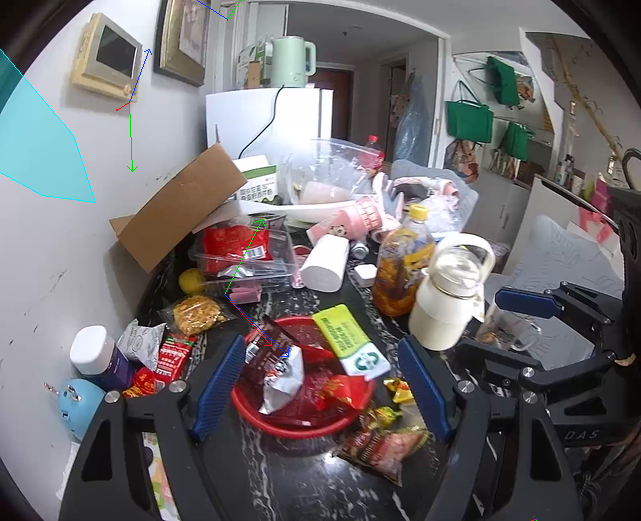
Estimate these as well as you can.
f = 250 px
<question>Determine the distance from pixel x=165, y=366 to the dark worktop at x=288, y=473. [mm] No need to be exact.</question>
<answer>240</answer>
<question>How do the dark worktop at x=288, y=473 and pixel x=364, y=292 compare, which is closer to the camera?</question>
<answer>dark worktop at x=288, y=473</answer>
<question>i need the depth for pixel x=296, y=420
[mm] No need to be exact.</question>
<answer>249</answer>
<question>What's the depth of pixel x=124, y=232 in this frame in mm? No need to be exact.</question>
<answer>304</answer>
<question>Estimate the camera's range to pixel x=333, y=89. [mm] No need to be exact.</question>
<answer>3007</answer>
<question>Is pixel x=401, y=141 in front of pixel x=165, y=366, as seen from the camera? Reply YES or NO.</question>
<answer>NO</answer>
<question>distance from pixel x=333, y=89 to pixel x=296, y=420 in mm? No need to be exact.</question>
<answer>4044</answer>
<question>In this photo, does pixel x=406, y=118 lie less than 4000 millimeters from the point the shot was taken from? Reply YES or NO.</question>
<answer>YES</answer>
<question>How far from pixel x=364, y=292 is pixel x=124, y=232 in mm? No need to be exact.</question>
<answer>464</answer>
